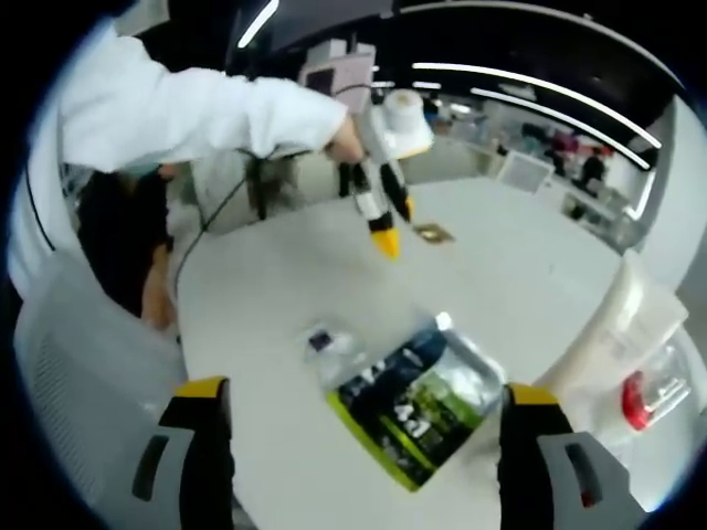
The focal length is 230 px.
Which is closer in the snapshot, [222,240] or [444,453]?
[444,453]

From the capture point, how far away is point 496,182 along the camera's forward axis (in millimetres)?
865

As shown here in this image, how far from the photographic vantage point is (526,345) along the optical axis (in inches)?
9.40

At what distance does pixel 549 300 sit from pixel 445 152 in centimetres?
254.8

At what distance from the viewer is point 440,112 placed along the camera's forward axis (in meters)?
2.599

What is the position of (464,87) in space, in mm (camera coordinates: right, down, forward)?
(1554, -3013, 2621)

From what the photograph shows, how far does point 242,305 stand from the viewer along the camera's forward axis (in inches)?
10.33

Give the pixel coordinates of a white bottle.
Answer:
(616, 331)

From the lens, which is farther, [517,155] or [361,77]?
[517,155]

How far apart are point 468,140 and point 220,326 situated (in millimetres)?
2883

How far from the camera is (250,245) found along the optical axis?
1.192 feet

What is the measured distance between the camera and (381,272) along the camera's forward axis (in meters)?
0.329

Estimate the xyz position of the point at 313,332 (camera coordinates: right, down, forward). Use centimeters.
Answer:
(-5.9, 6.3, 24.3)

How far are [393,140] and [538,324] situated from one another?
30.6 centimetres

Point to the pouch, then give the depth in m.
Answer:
(425, 403), 0.184 m

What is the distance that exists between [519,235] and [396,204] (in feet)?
1.155

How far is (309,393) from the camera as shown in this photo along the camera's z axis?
0.189m

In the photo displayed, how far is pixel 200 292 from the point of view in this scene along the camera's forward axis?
0.271 metres
